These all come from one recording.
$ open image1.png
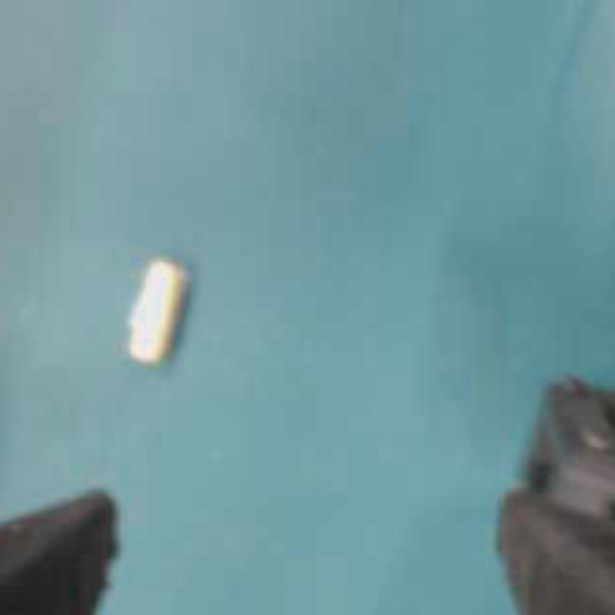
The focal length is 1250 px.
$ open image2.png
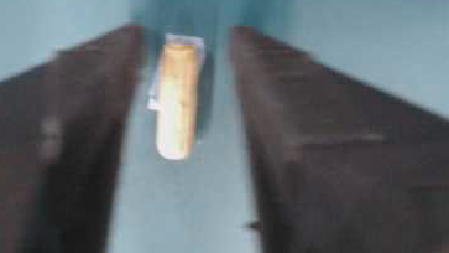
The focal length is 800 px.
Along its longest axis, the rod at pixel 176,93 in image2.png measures 2.7 centimetres.
